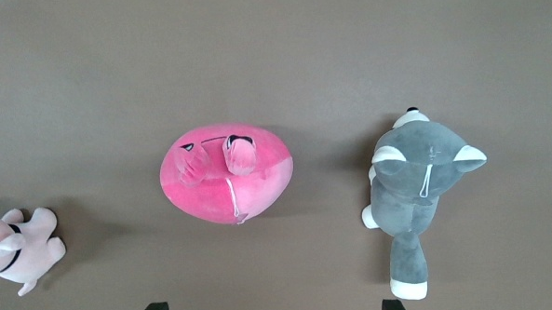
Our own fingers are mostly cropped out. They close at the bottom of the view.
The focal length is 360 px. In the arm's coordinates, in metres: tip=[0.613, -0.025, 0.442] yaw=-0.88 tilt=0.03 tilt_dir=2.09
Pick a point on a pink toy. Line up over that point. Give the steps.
Pink toy: pixel (226, 172)
Where the gripper would land: (300, 182)
Gap right in the image ≈ -0.089 m
Gap up in the image ≈ 0.033 m
Image right, in the arm's axes = (cos(yaw), sin(yaw)) = (cos(-0.88), sin(-0.88)) = (0.637, -0.771)
Image up, in the arm's axes = (-sin(yaw), cos(yaw)) = (0.771, 0.637)
Move = gap right * image right + gap up * image up = -0.089 * (0.637, -0.771) + 0.033 * (0.771, 0.637) = (-0.031, 0.090) m
New position = tip + move = (0.613, -0.025) + (-0.031, 0.090) = (0.582, 0.065) m
Distance to move = sqrt((-0.031)^2 + 0.090^2) = 0.095 m
Lined up before the move (within 0.02 m)? 0.095 >= 0.02, so no
